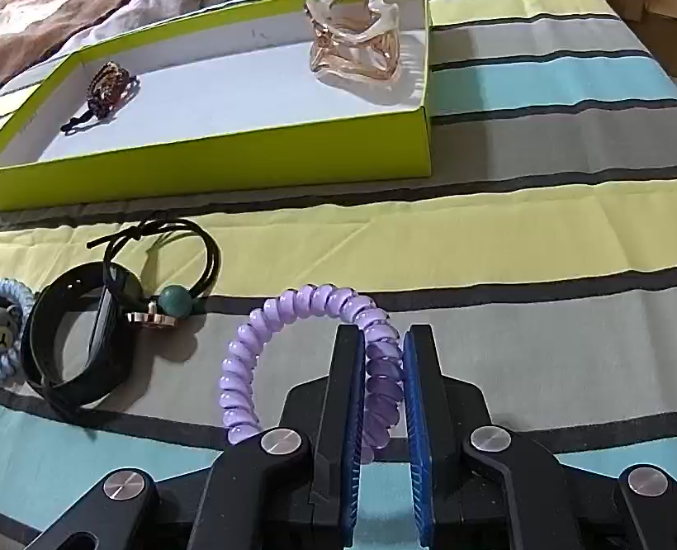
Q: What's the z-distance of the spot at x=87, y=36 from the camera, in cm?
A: 62.5cm.
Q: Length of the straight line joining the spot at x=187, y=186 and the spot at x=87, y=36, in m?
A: 0.584m.
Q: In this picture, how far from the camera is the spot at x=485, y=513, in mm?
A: 68mm.
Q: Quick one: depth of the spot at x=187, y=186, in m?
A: 0.226m.
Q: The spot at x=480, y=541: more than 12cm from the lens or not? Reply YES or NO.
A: NO.
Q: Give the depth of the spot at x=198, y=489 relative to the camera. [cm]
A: 7.4cm.
